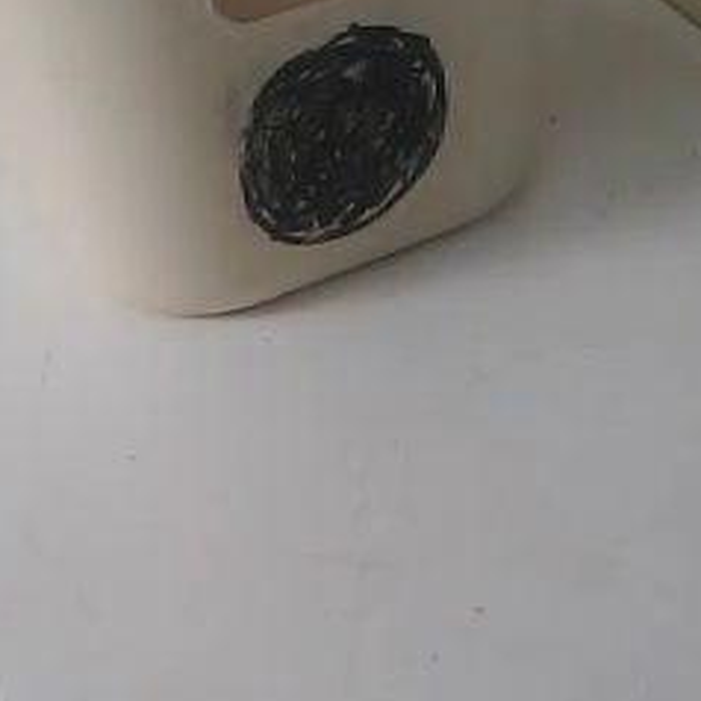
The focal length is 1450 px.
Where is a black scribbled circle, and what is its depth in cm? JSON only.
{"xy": [346, 122], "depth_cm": 42.9}
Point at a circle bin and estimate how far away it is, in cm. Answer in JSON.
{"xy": [228, 148], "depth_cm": 42.0}
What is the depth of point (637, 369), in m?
0.41
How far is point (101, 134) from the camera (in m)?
0.42
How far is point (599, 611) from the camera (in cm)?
34.2
